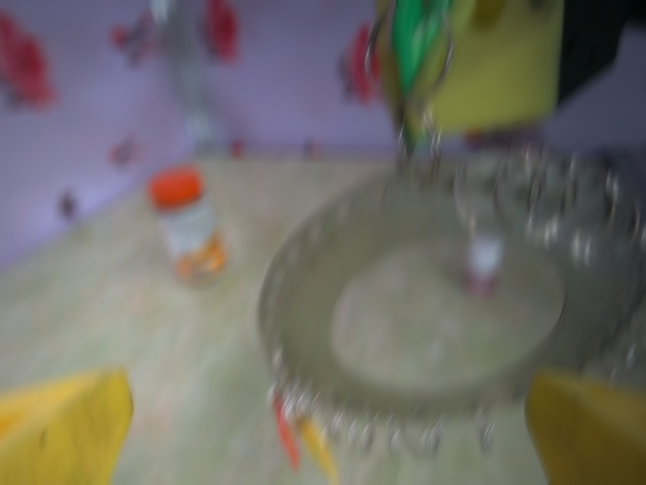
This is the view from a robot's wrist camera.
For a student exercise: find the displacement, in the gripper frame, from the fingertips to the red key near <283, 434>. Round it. Left by 1 inch, down by 7 inches and forward by 4 inches
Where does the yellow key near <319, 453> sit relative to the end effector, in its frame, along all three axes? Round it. Left by 0 inches, down by 7 inches and forward by 3 inches
